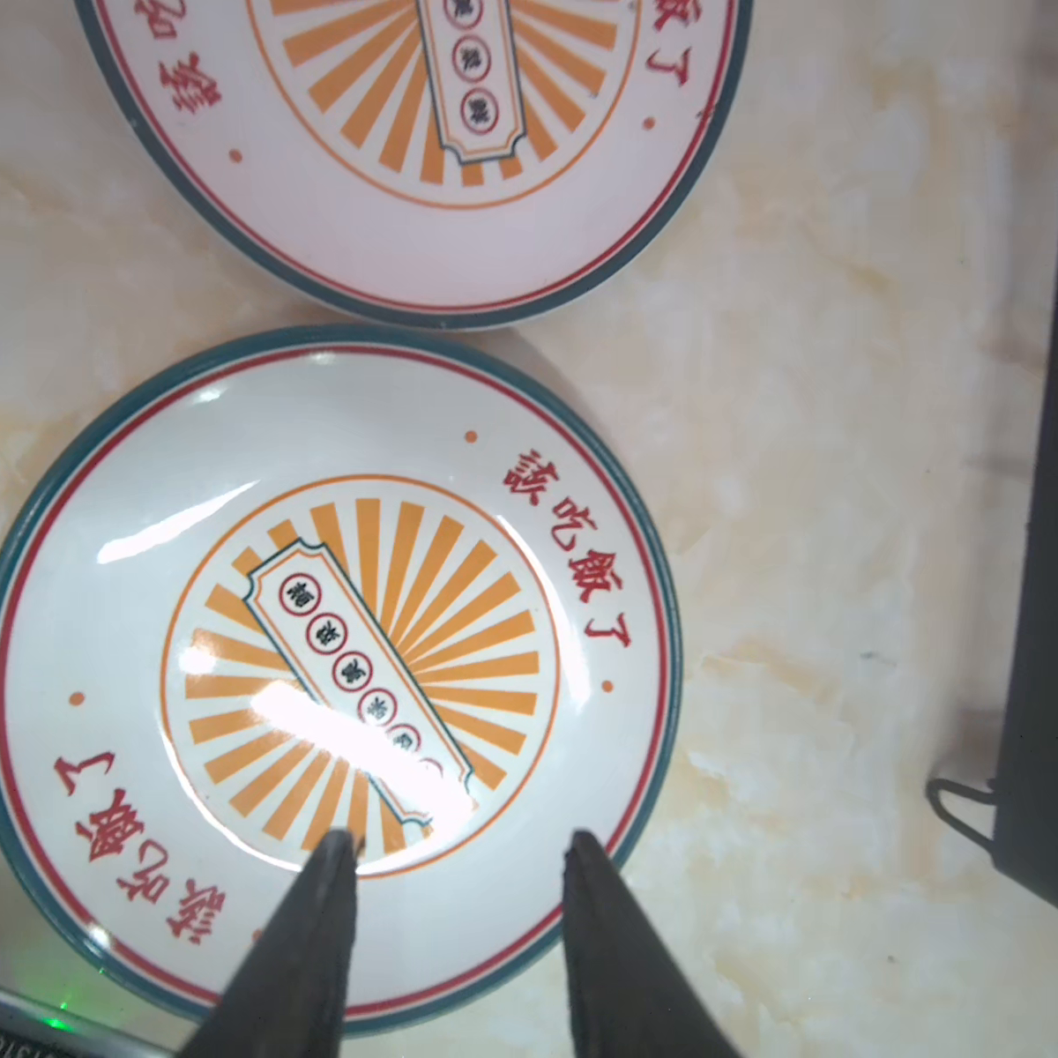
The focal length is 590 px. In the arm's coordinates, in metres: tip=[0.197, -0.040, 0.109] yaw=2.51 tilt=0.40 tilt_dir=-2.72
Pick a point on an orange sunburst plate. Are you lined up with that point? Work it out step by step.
Orange sunburst plate: pixel (328, 677)
Going straight down, the gripper lands at: (393, 654)
Gap right in the image ~ -0.021 m
Gap up in the image ~ -0.005 m
Image right, in the arm's axes = (cos(yaw), sin(yaw)) = (cos(2.51), sin(2.51)) = (-0.807, 0.590)
Image up, in the arm's axes = (-sin(yaw), cos(yaw)) = (-0.590, -0.807)
Move = gap right * image right + gap up * image up = -0.021 * (-0.807, 0.590) + (-0.005) * (-0.590, -0.807) = (0.020, -0.008) m
Goal = tip + move = (0.197, -0.040) + (0.020, -0.008) = (0.217, -0.048) m
Length of the move = sqrt(0.020**2 + (-0.008)**2) = 0.022 m
Lined up (within 0.02 m)? 0.022 >= 0.02, so no
